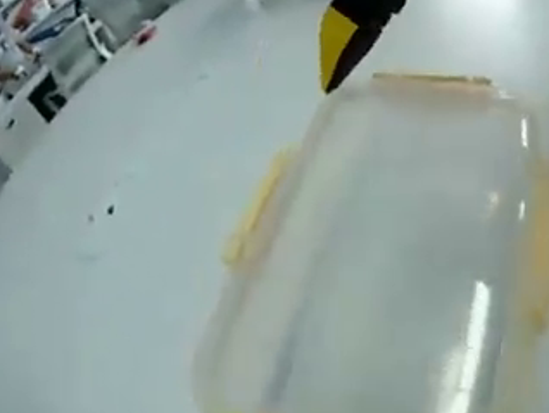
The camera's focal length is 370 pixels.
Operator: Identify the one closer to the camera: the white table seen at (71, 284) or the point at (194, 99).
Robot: The white table seen at (71, 284).
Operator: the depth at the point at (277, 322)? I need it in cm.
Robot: 19.3 cm.
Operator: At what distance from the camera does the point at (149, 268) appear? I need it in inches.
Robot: 10.6 in.
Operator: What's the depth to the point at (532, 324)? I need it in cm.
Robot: 13.5 cm.
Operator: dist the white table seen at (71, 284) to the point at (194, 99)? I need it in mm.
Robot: 242 mm.
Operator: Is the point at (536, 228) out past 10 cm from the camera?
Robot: Yes.
